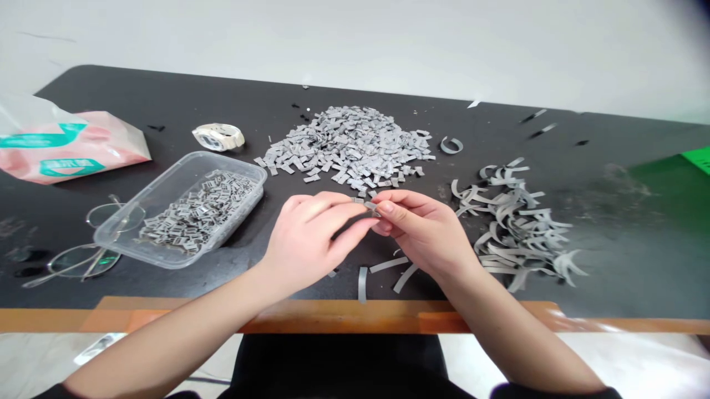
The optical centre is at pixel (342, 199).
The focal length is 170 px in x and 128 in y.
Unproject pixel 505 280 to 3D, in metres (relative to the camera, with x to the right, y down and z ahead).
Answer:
(0.239, 0.158, 0.255)

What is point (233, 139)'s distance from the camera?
0.287m

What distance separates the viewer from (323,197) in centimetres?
15.0

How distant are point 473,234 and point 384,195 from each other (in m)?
0.217

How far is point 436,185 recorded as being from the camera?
316 mm

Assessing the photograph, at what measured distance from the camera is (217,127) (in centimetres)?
30.9

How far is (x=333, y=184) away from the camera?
29.5cm

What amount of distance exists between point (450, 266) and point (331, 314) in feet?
0.553

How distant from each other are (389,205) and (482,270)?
0.114 metres

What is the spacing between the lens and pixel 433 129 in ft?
1.235

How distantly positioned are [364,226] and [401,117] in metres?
0.370

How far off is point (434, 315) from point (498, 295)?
115 millimetres

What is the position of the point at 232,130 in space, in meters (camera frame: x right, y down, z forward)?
(-0.191, -0.157, 0.301)

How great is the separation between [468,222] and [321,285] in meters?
0.265

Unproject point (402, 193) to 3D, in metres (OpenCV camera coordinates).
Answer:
(0.059, -0.007, 0.174)

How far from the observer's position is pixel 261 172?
22.7 centimetres

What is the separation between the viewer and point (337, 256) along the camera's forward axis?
14.6 centimetres

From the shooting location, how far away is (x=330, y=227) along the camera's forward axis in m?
0.137
